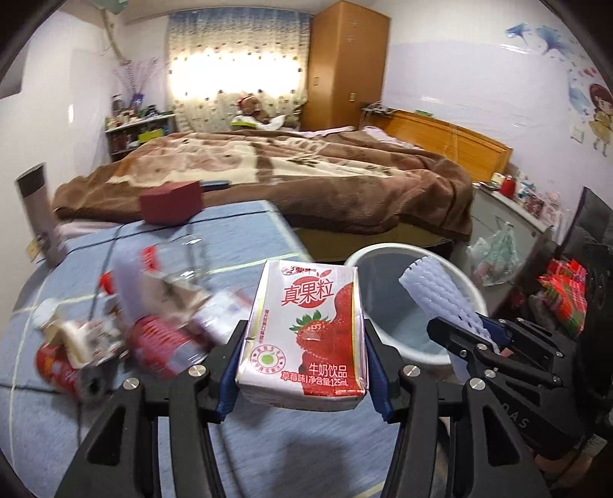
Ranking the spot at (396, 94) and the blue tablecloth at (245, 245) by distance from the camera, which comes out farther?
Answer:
The spot at (396, 94) is farther.
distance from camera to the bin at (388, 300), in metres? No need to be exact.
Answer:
Close to 0.44 m.
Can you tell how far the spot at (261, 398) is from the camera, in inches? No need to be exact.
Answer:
Somewhere near 3 in.
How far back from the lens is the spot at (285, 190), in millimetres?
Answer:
664 mm or so.
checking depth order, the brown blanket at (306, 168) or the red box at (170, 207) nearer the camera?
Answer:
That would be the red box.
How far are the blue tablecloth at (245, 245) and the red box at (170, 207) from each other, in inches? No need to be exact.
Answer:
Around 6 in.
